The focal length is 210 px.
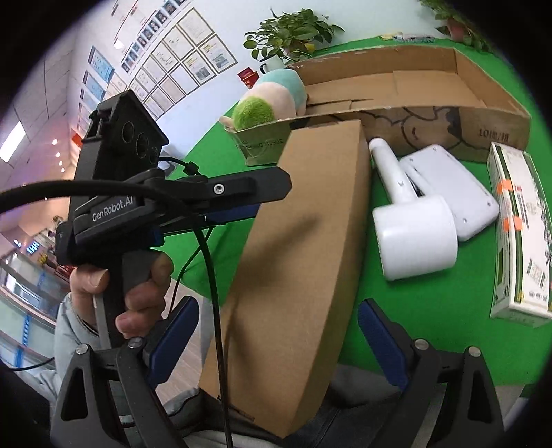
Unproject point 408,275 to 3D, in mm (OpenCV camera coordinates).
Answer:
(101, 29, 139)

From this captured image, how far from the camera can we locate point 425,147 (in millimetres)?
196

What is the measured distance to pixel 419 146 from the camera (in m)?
0.200

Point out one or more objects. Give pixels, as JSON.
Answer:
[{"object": "green-white carton", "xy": [521, 234]}]

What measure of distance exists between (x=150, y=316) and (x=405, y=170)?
0.269 metres

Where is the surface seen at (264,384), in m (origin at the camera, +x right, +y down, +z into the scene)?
(-0.008, 0.094, 0.112)

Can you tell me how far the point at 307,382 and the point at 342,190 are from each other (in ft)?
0.444

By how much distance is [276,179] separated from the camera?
0.119 m

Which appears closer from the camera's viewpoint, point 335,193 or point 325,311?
point 325,311

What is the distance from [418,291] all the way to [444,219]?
0.065 meters

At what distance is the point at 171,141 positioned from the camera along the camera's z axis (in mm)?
2296

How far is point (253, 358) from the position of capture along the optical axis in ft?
0.408

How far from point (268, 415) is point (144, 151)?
0.220m

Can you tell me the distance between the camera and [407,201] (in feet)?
0.506

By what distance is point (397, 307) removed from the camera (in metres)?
0.148

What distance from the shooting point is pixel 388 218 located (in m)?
0.141

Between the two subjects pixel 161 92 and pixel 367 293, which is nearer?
pixel 367 293

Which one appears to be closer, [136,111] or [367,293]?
[136,111]
